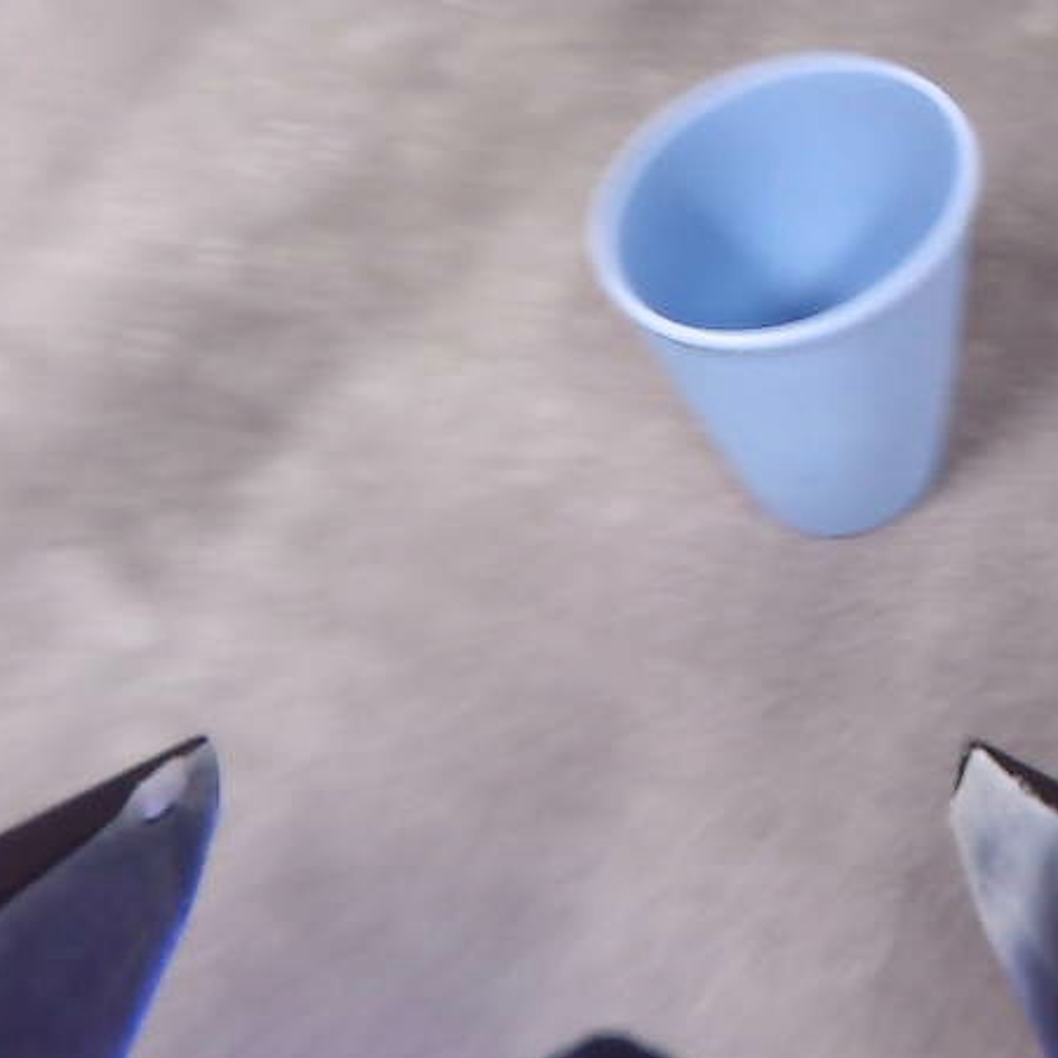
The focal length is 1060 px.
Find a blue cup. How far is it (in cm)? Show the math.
Location: (779, 224)
Endpoints: (701, 86), (947, 428)
Size in the image = sqrt((947 - 701)^2 + (428 - 86)^2) = 421 px
Actual size ≈ 10.5 cm
Depth = focal length * actual size / size in the image = 1060 * 10.5 / 421 = 26.4 cm
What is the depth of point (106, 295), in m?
0.485
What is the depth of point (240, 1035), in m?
0.294
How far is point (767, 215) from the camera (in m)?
0.274
